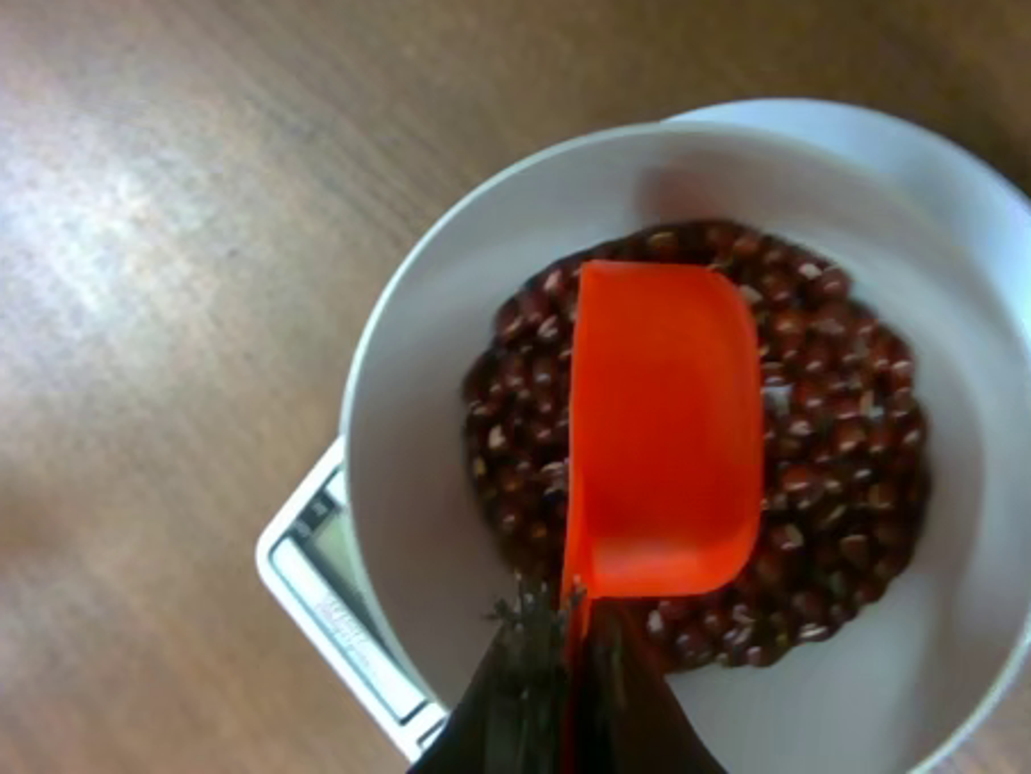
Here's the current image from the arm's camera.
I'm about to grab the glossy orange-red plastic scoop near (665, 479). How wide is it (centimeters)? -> 2.9 cm
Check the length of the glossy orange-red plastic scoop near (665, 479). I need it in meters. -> Maybe 0.051 m.
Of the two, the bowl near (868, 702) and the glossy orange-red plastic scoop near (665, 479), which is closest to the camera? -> The glossy orange-red plastic scoop is closest.
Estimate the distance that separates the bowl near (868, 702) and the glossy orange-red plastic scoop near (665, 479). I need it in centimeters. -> Approximately 6.6 cm.
